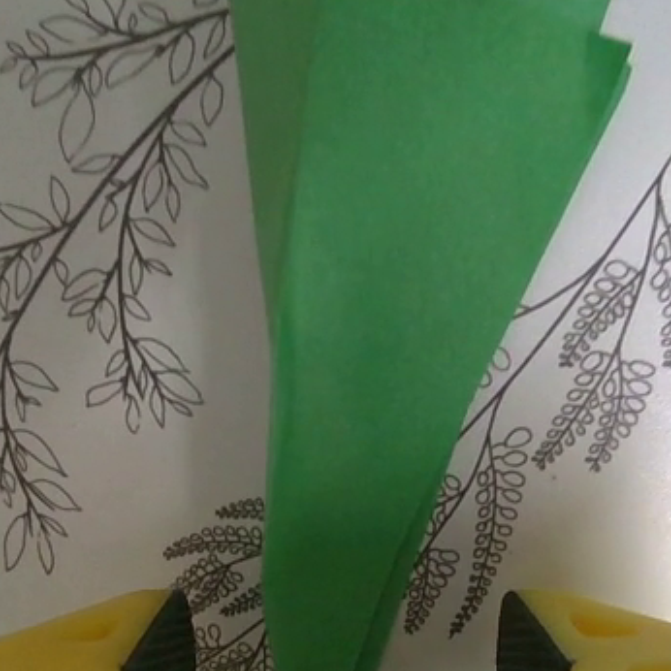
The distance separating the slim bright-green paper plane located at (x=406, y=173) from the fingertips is 2 inches.
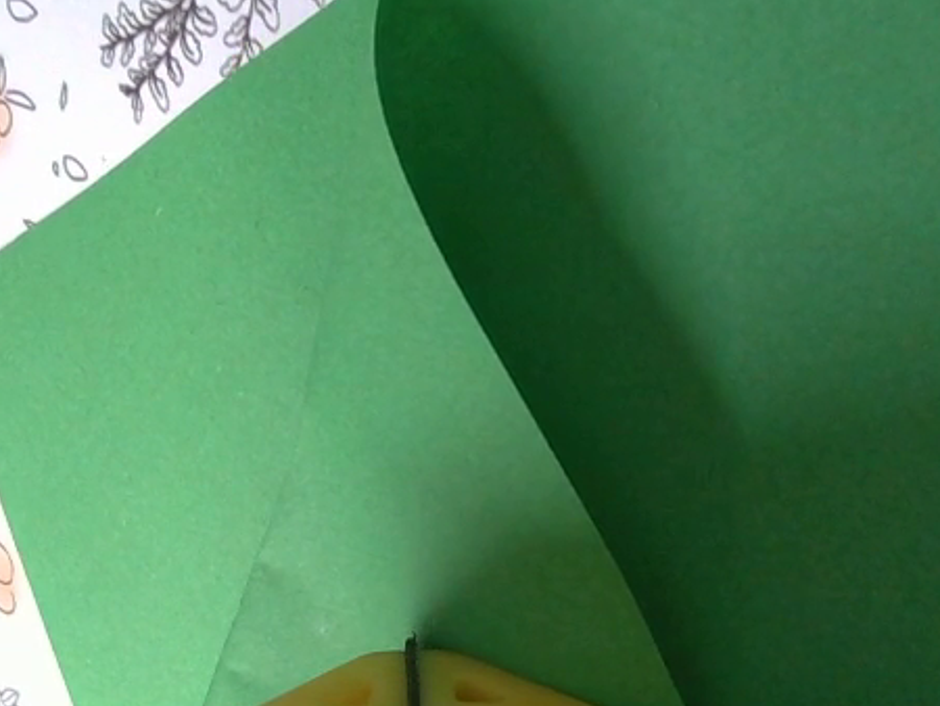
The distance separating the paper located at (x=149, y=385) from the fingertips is 2 inches.
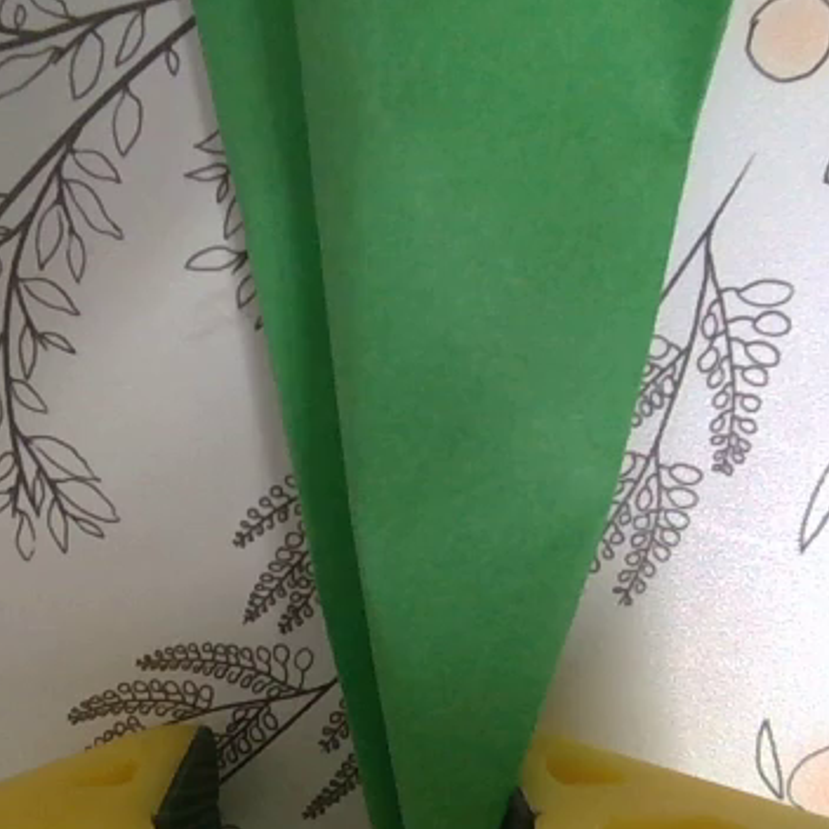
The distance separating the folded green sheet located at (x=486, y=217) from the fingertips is 2 inches.
